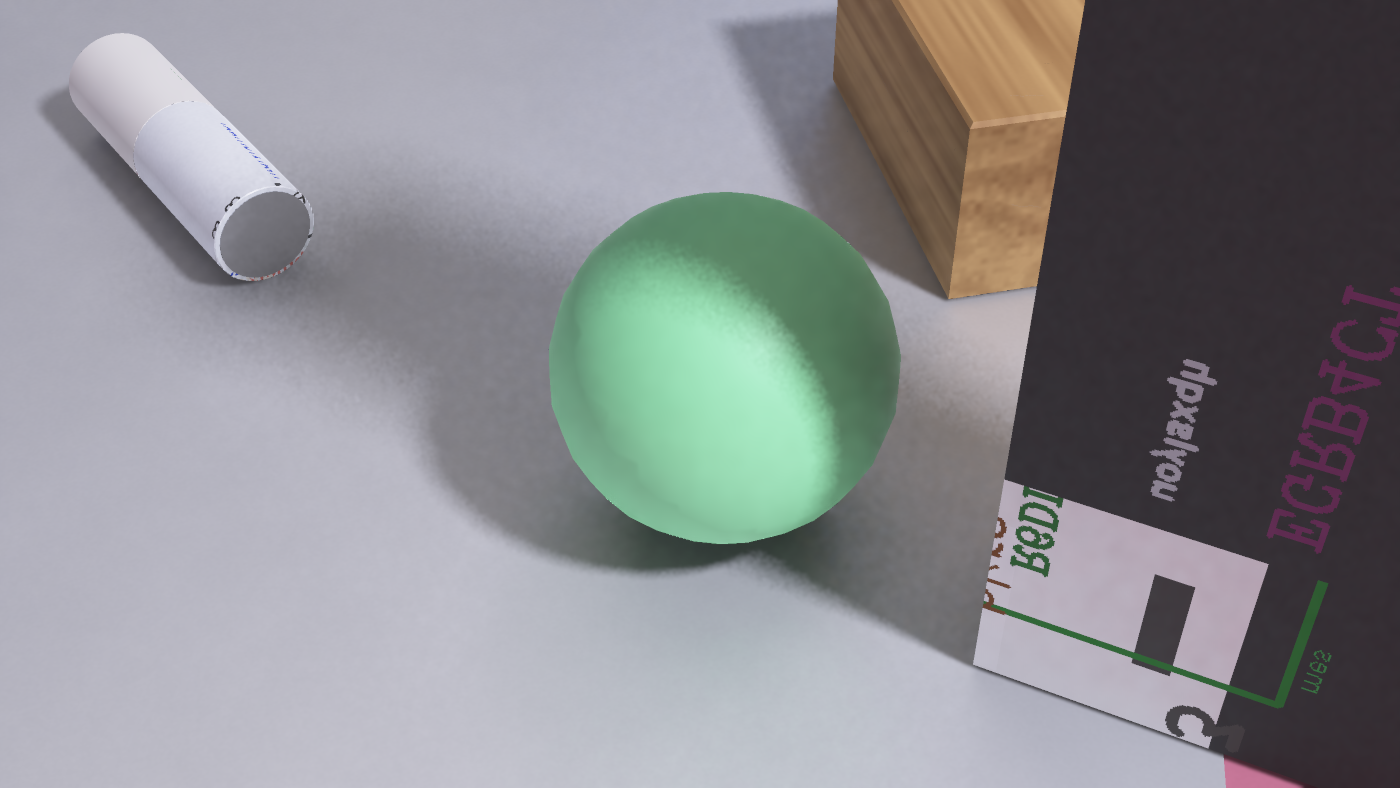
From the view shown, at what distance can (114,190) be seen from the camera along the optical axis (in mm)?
370

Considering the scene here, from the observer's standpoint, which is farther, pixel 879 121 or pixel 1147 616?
pixel 879 121

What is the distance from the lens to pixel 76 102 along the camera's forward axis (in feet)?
1.23

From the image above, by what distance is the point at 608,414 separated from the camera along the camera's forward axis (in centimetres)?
26.5

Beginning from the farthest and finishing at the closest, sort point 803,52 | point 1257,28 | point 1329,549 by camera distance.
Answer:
point 803,52 → point 1329,549 → point 1257,28

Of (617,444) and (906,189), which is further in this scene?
(906,189)

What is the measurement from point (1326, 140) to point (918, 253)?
0.16 meters

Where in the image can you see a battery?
[191, 157]

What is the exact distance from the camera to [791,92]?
398 mm

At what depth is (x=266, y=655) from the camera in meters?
0.28

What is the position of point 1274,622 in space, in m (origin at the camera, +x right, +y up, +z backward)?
(0.079, -0.031, -0.243)

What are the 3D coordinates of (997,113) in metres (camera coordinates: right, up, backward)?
(0.054, 0.050, -0.318)

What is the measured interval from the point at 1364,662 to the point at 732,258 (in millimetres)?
105

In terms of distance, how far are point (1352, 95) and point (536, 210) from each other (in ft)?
0.67

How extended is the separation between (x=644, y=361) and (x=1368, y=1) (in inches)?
4.54

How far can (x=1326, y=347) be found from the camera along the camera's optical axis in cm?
21.2

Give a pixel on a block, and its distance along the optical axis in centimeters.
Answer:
[964, 123], 31.8 centimeters

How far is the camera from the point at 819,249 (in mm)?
269

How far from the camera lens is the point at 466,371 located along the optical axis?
32.8 cm
